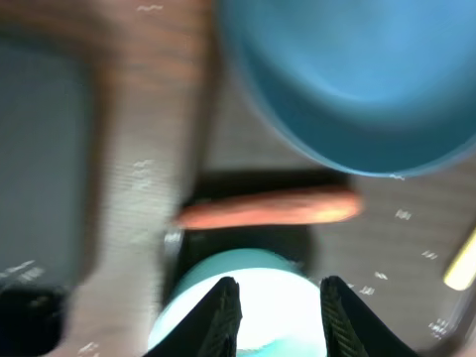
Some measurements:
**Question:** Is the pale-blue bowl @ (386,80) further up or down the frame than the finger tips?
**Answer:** Up.

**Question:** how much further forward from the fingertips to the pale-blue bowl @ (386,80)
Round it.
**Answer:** 16cm.

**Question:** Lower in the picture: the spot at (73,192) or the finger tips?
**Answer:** The finger tips.

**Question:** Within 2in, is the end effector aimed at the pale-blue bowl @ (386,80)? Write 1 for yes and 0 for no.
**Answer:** 0

